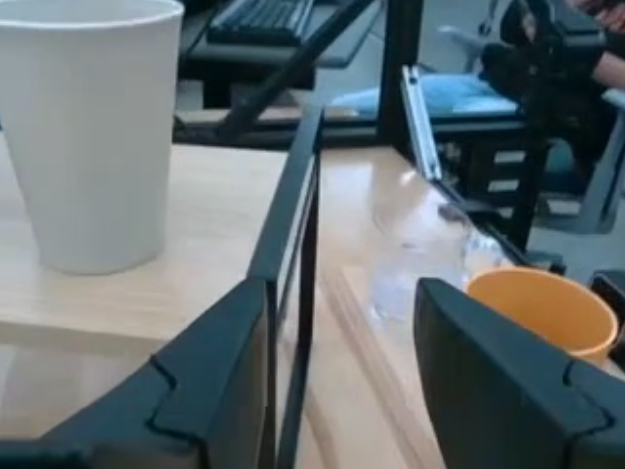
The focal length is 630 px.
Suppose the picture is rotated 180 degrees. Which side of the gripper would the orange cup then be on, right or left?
left

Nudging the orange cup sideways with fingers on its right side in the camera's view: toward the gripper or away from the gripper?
toward the gripper

